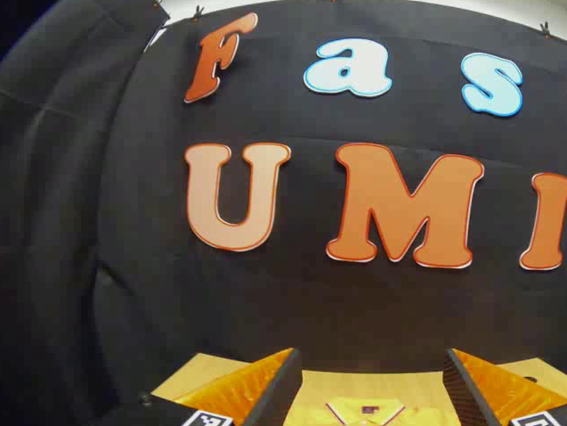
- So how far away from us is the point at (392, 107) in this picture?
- 683mm
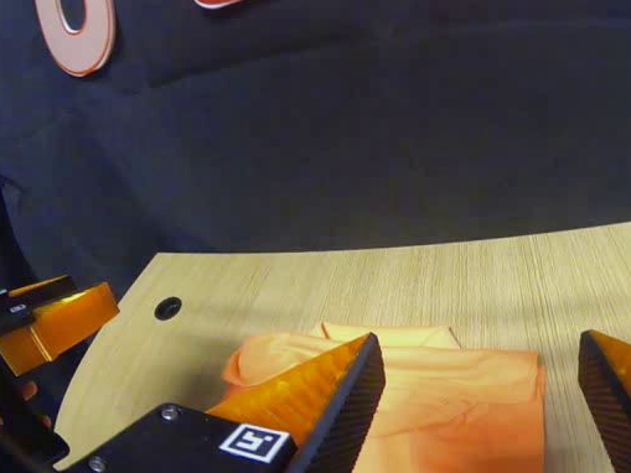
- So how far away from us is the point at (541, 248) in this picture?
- 311mm
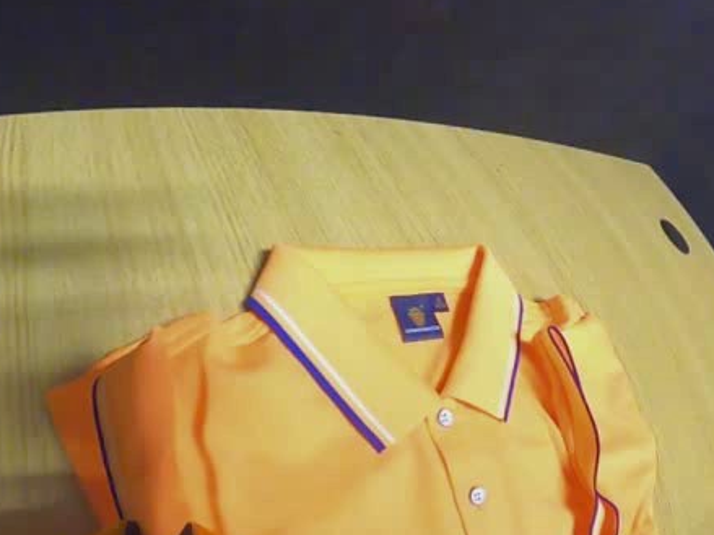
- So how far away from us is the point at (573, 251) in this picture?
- 430mm
